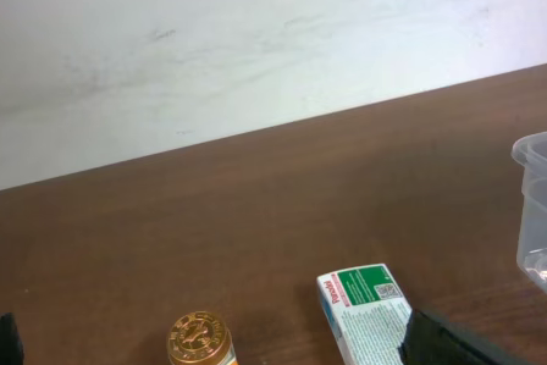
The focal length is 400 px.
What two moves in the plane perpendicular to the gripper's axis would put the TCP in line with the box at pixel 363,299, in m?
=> Right: 0.10 m, down: 0.11 m.
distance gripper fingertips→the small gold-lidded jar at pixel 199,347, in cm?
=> 15 cm.
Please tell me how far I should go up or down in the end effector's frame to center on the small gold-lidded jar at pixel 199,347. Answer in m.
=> Down: 0.11 m.
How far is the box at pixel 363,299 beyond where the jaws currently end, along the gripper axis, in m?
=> 0.14 m.
